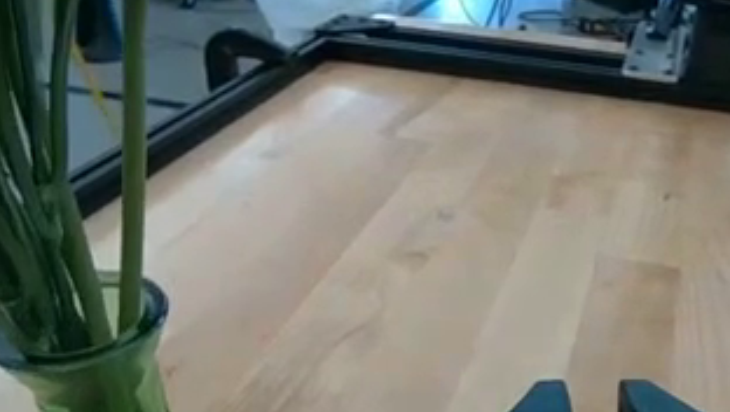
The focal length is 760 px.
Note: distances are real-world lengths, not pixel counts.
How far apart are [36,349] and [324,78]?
0.585 meters

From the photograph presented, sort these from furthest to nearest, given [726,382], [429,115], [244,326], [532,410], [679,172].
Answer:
[429,115], [679,172], [244,326], [726,382], [532,410]

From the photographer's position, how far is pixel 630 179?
525 millimetres

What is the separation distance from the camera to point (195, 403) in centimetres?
33.6

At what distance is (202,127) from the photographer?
1.968 ft

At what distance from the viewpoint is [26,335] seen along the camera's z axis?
0.154 metres

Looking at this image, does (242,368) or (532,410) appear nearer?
(532,410)

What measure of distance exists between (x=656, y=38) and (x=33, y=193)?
640 mm

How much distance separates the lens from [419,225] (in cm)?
47.0

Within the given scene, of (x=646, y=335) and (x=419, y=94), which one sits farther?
(x=419, y=94)

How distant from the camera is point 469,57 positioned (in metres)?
0.719

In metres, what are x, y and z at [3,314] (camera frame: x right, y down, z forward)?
(-0.064, 0.021, 0.152)

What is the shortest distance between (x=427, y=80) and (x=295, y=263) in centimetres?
32.8

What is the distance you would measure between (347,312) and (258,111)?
0.298 m

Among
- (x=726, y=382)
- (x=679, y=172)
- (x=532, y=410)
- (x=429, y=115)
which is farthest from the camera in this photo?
(x=429, y=115)

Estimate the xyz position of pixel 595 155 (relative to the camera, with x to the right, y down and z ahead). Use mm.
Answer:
(174, -39, 560)

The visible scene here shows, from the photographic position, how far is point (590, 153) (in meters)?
0.564

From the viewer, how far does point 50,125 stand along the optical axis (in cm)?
14.2

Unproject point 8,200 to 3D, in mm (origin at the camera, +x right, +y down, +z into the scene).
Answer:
(-58, 0, 141)

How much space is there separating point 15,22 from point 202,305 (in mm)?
281

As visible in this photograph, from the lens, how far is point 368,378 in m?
0.344

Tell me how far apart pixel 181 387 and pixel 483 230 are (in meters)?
0.203

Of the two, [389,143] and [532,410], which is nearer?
[532,410]
